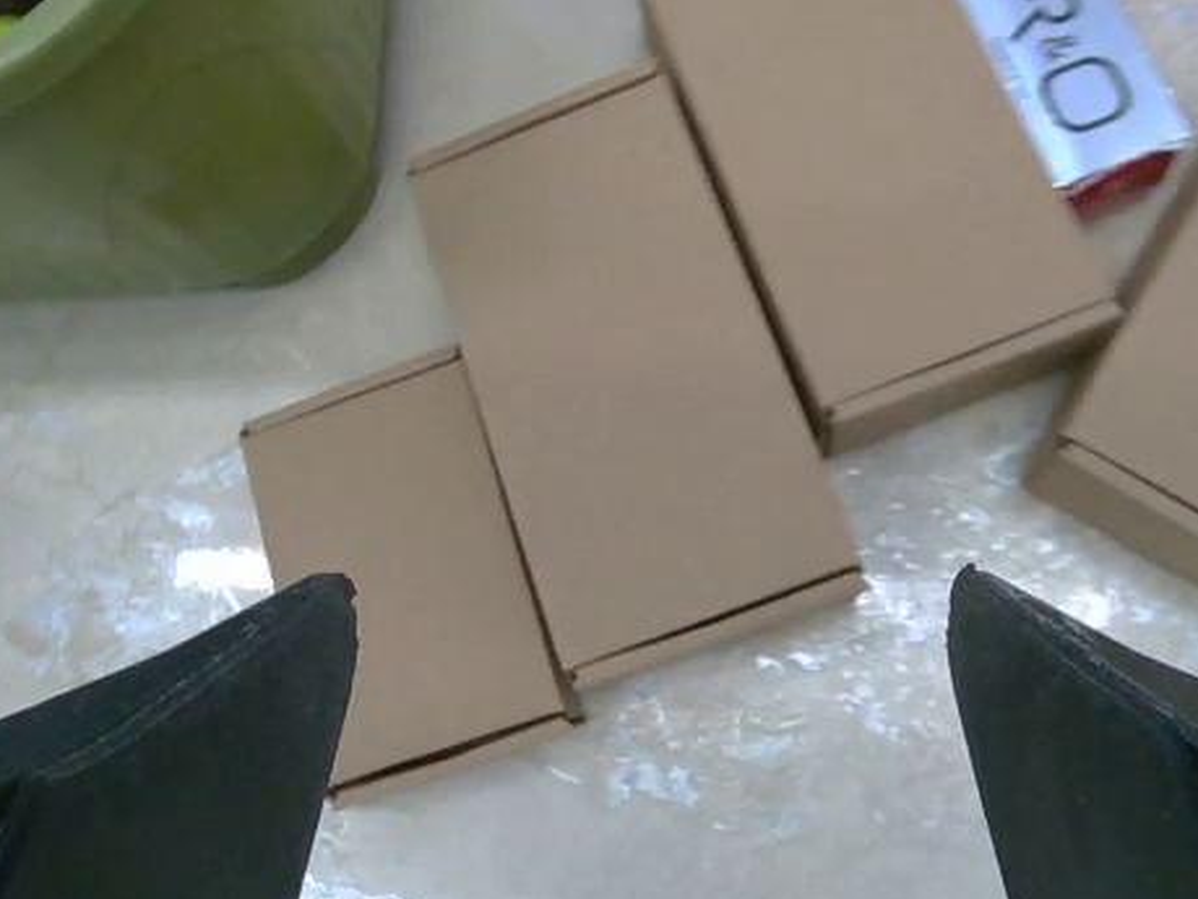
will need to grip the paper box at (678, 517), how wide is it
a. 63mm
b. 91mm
b
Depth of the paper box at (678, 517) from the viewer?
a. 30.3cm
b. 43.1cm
a
